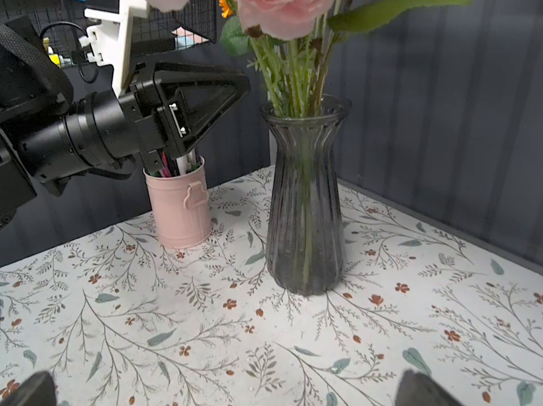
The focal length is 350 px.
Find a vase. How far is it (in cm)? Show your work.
Pixel: (305, 251)
Edges: (306, 117), (306, 295)
Span in the image = 295 - 117 = 178 px
Actual span: about 20.3 cm
Distance = focal length * actual span / span in the image = 350 * 20.3 / 178 = 39.9 cm
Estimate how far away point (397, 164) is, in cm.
62.8
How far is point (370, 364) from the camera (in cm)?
35.1
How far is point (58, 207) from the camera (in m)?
0.627
